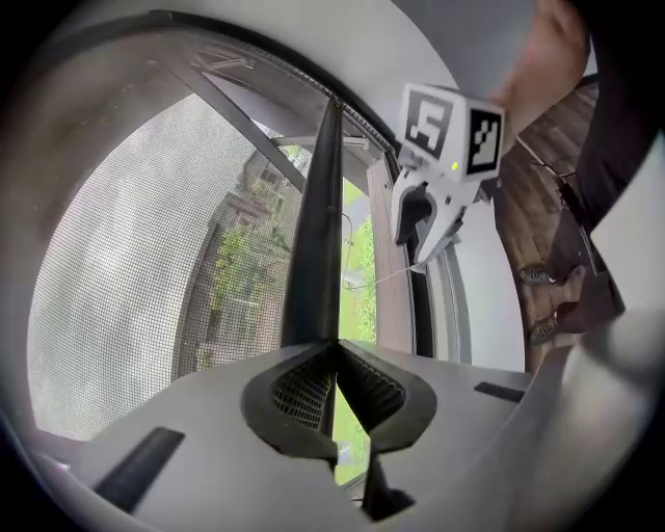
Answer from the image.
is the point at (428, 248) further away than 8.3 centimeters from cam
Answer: yes
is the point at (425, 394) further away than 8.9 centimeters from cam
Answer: no
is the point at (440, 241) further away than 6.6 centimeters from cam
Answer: yes
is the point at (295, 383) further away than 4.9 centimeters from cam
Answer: yes
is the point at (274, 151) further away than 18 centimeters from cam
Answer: yes
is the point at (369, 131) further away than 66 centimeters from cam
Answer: no
